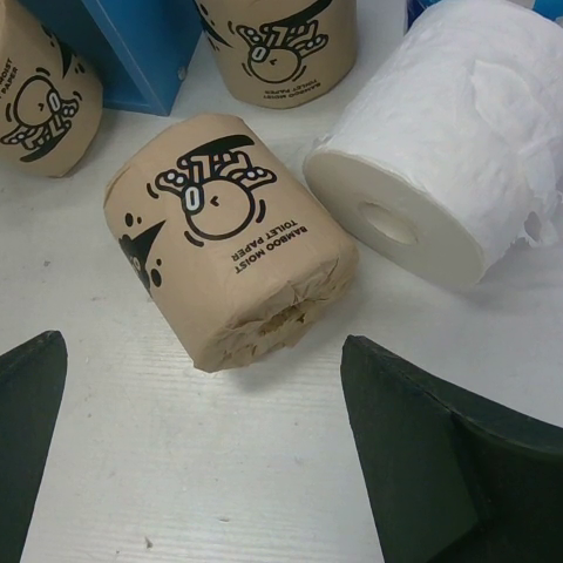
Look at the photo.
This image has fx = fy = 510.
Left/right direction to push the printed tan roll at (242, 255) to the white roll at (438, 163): right.
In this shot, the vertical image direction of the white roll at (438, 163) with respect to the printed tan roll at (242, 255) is up.
